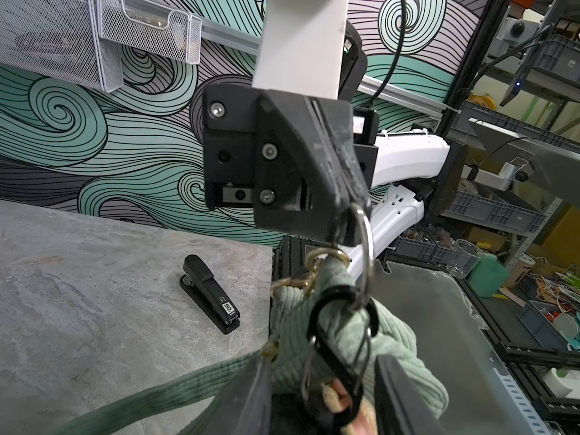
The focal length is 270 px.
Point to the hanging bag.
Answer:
(392, 337)

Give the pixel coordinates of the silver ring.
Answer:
(366,258)

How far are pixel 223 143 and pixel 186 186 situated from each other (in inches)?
23.52

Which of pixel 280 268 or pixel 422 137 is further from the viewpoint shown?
pixel 280 268

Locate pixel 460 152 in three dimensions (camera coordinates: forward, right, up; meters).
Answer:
(0.408, 0.281, 0.099)

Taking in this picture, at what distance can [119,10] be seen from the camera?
0.46 m

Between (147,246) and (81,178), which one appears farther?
(81,178)

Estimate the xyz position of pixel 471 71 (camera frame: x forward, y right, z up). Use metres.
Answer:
(0.531, 0.391, 0.294)

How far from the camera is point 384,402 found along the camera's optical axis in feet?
0.26

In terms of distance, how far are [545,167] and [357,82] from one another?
0.59 m

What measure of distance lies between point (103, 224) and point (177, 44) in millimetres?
398

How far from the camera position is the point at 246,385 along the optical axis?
0.08 meters

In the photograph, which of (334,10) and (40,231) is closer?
(334,10)

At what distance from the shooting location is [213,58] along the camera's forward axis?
56.2 cm

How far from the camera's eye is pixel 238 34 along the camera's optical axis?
0.52m

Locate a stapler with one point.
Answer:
(211, 295)

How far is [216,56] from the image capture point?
56.0 cm

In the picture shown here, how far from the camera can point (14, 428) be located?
0.34 m

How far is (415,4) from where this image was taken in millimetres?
501

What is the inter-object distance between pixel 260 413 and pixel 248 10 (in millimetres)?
611

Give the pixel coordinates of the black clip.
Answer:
(314, 321)
